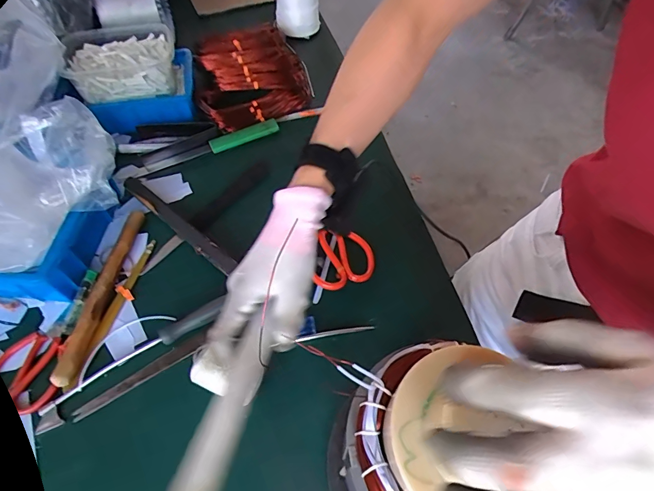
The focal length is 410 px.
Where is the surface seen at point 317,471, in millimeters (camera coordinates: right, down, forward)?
(-10, 242, 435)

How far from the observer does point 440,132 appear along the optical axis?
65.26 inches

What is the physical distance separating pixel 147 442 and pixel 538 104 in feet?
6.148

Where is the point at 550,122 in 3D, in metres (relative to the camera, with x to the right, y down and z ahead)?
(0.928, -0.511, 1.686)

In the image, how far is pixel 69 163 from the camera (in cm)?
54.9

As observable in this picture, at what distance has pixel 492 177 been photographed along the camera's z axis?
1614 millimetres

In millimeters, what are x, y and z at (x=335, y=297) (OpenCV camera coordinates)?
(12, 67, 527)

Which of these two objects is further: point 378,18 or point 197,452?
point 378,18

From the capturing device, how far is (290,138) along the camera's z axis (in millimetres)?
680

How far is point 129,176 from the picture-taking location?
0.624 m

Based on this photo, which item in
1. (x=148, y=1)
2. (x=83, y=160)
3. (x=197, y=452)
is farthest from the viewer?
(x=148, y=1)

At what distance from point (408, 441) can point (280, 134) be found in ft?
1.783

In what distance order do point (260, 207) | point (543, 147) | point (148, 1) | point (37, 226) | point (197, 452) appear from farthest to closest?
point (543, 147) → point (148, 1) → point (260, 207) → point (37, 226) → point (197, 452)

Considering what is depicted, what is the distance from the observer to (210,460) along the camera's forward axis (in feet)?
0.887

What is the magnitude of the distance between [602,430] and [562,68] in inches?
81.99

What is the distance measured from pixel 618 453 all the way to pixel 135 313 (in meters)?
0.511

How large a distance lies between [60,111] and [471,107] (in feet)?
5.455

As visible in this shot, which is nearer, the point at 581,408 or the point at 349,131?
the point at 581,408

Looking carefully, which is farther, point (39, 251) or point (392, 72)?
point (39, 251)

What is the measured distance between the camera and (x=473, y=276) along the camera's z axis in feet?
1.828

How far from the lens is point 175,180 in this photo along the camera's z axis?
63.5 cm

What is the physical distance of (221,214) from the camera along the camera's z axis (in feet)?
1.986

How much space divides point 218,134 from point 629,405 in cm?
63.9
